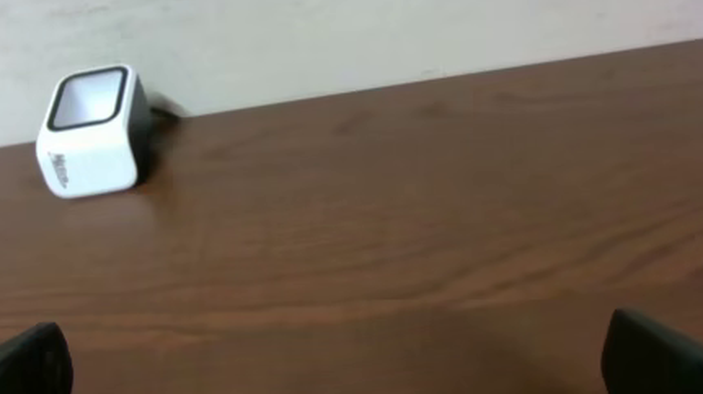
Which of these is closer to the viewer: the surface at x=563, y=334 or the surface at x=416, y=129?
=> The surface at x=563, y=334.
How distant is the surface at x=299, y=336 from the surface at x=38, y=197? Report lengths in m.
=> Approximately 0.338 metres.
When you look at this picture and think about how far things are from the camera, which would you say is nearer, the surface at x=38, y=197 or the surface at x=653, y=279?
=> The surface at x=653, y=279.
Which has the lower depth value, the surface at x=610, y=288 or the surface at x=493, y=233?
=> The surface at x=610, y=288.
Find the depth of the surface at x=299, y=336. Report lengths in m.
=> Approximately 0.317 metres.
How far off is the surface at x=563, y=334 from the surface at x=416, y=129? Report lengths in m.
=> Approximately 0.260 metres.
